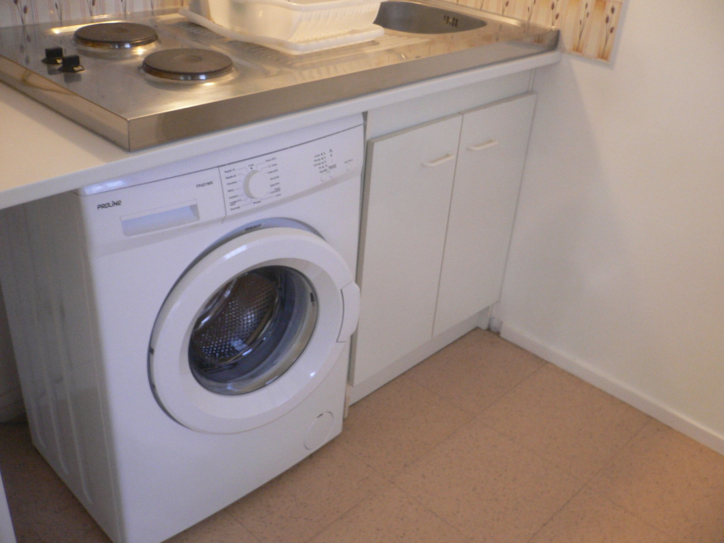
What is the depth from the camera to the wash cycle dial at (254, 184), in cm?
129.4
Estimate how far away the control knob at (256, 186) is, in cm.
129.4
